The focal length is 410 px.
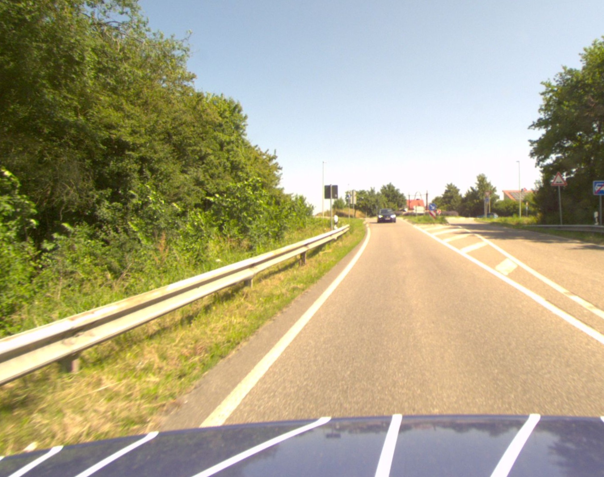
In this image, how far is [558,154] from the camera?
2524 cm

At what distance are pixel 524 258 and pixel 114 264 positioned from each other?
11.6 m

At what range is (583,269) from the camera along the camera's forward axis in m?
8.68

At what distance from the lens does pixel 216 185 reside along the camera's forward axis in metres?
22.3

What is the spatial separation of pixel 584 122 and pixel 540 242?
44.9 feet

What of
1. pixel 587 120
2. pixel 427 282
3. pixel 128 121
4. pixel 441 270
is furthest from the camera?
pixel 587 120

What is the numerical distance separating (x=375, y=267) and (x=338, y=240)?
7.45 metres

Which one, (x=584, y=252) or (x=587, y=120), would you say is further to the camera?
(x=587, y=120)

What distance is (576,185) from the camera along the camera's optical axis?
3139cm

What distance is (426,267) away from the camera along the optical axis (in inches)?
421

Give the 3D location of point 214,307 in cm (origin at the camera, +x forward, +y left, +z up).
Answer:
(702, 126, -108)

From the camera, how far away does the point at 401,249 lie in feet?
50.1

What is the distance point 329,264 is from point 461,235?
10851 mm

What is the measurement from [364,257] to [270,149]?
19381 mm

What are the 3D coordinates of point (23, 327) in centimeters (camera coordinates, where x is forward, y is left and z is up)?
(723, 391, -126)

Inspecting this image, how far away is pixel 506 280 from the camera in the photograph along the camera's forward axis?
806 centimetres

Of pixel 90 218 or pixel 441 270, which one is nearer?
pixel 441 270

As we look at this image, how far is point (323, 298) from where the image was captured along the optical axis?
789 cm

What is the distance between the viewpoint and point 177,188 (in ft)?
62.1

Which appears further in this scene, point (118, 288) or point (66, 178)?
point (66, 178)

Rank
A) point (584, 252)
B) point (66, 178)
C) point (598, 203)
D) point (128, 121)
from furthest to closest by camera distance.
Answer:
point (598, 203), point (128, 121), point (66, 178), point (584, 252)

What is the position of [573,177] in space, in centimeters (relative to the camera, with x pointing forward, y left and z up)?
(2998, -2292, 508)

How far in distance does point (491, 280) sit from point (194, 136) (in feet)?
47.4
